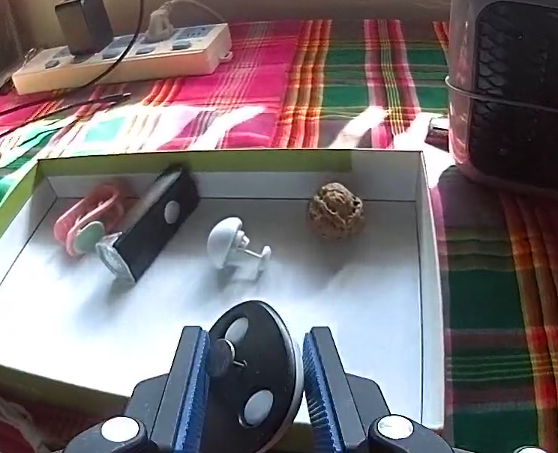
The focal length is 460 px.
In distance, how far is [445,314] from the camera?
20.1 centimetres

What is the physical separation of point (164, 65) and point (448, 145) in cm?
27.4

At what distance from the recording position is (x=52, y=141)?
0.369 meters

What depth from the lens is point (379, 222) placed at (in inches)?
9.63

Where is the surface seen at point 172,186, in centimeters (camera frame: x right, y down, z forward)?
(-5.8, -2.2, 24.8)

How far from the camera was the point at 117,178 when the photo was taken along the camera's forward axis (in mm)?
275

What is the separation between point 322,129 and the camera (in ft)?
1.043

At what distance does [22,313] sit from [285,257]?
0.494 feet

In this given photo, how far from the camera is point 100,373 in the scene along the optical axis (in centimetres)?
19.8

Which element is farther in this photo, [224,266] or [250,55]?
[250,55]

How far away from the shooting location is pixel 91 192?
0.267 meters

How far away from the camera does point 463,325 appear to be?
7.69 inches

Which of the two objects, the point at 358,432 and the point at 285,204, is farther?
the point at 285,204

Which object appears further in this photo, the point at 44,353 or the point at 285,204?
the point at 285,204

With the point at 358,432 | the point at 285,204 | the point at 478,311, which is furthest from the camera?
the point at 285,204

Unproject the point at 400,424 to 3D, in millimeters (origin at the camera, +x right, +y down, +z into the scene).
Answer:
(24, 38, 81)

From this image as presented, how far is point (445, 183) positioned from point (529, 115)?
7.1 centimetres

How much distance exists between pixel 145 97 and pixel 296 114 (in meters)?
0.151

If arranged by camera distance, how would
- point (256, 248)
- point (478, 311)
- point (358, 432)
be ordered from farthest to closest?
1. point (256, 248)
2. point (478, 311)
3. point (358, 432)

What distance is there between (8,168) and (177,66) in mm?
183

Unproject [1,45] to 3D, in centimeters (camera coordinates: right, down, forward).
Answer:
(-40.0, -26.6, 54.5)

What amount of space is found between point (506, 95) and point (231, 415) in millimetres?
195

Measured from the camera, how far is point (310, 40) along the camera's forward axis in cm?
44.7
